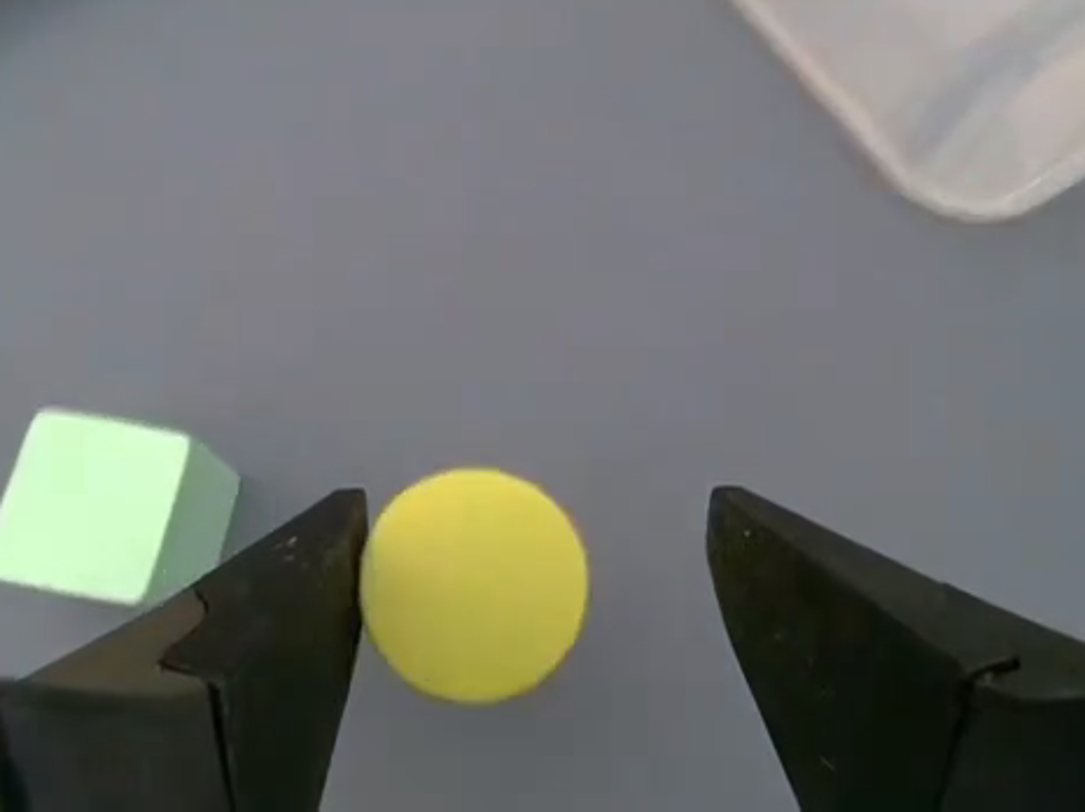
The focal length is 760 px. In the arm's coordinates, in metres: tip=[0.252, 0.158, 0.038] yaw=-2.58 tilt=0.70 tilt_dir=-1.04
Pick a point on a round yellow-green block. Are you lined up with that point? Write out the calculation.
Round yellow-green block: pixel (474, 584)
Where the gripper would land if it went straight down: (538, 531)
Gap right in the image ≈ -0.010 m
Gap up in the image ≈ -0.010 m
Image right, in the arm's axes = (cos(yaw), sin(yaw)) = (cos(-2.58), sin(-2.58)) = (-0.846, -0.533)
Image up, in the arm's axes = (-sin(yaw), cos(yaw)) = (0.533, -0.846)
Move = gap right * image right + gap up * image up = -0.010 * (-0.846, -0.533) + (-0.010) * (0.533, -0.846) = (0.003, 0.014) m
Target = tip + move = (0.252, 0.158) + (0.003, 0.014) = (0.255, 0.172) m
Distance to move = sqrt(0.003^2 + 0.014^2) = 0.014 m
Lined up (within 0.02 m)? 0.014 < 0.02, so yes
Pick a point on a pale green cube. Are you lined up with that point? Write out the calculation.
Pale green cube: pixel (99, 507)
Where the gripper would land if it went straight down: (538, 531)
Gap right in the image ≈ -0.073 m
Gap up in the image ≈ 0.007 m
Image right, in the arm's axes = (cos(yaw), sin(yaw)) = (cos(-2.58), sin(-2.58)) = (-0.846, -0.533)
Image up, in the arm's axes = (-sin(yaw), cos(yaw)) = (0.533, -0.846)
Move = gap right * image right + gap up * image up = -0.073 * (-0.846, -0.533) + 0.007 * (0.533, -0.846) = (0.065, 0.033) m
Target = tip + move = (0.252, 0.158) + (0.065, 0.033) = (0.317, 0.191) m
Distance to move = sqrt(0.065^2 + 0.033^2) = 0.073 m
Lined up (within 0.02 m)? 0.073 >= 0.02, so no
